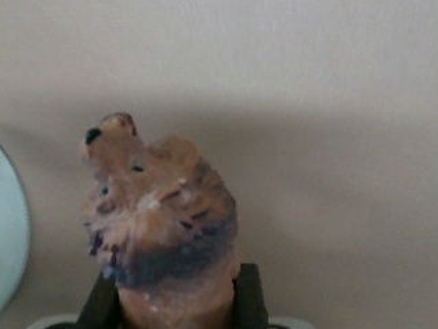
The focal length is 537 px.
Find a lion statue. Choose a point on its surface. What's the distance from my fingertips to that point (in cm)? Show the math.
Where the fingertips would meet: pixel (179, 295), depth ≈ 16.4 cm
Lion statue: pixel (162, 233), depth ≈ 12.2 cm
Forward = object depth - fingertip depth = 12.2 - 16.4 = -4.2 cm
Right of the fingertips ≈ -0.1 cm
Down from the fingertips ≈ -3.1 cm
Distance = sqrt(forward^2 + right^2 + down^2) = sqrt((-4.2)^2 + (-0.1)^2 + (-3.1)^2) = 5.2 cm
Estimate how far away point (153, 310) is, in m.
0.13
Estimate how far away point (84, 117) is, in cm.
22.9
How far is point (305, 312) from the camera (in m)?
0.23
